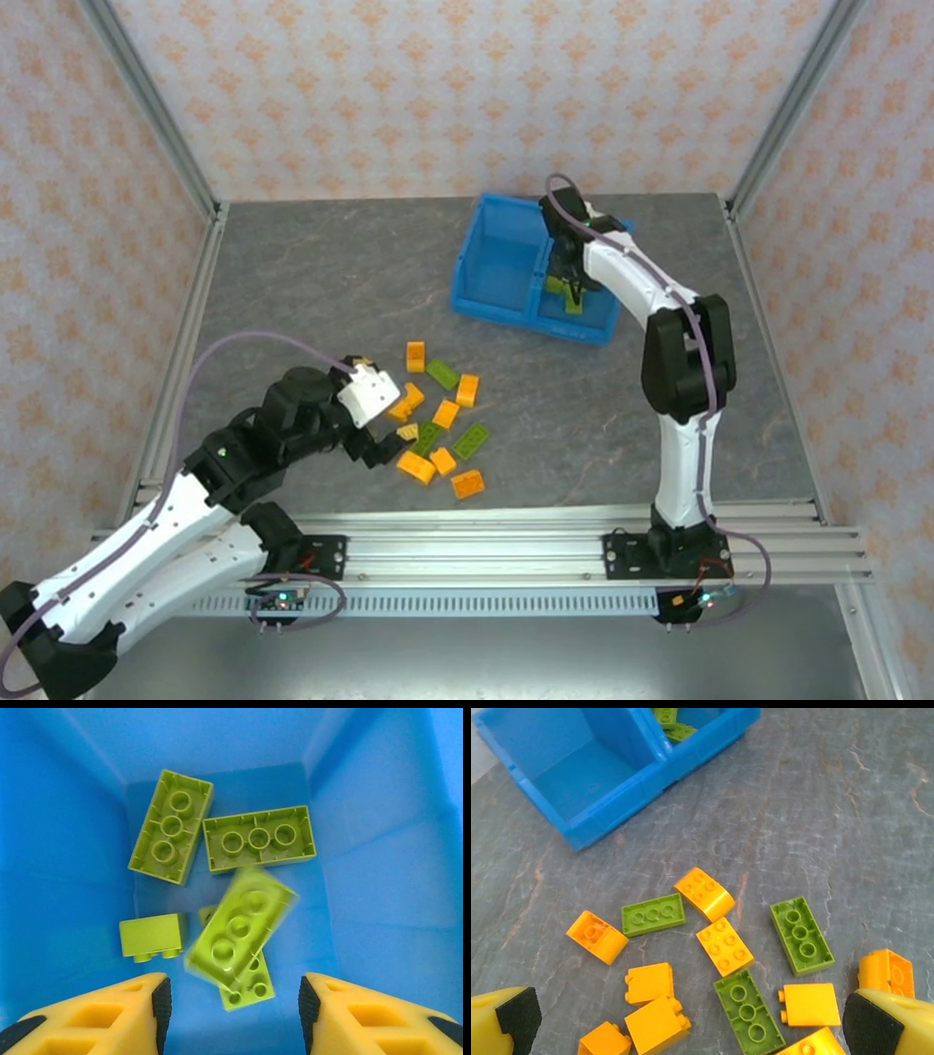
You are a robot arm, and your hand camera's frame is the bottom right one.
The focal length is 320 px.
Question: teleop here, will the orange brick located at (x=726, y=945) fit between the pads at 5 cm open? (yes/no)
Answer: yes

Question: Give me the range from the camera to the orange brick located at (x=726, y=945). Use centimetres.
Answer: 28.2 cm

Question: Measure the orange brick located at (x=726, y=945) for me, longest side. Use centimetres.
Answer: 4.8 cm

